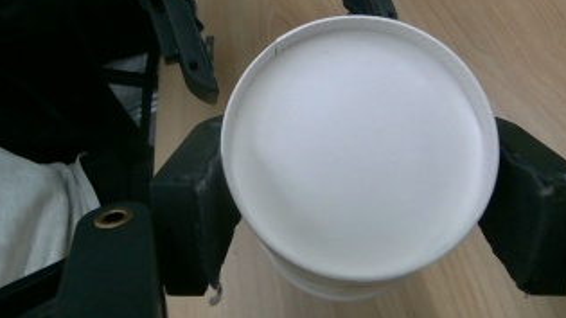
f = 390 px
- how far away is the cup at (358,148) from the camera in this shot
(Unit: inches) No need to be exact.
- approximately 3 inches
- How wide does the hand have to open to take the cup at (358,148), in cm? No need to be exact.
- approximately 5 centimetres
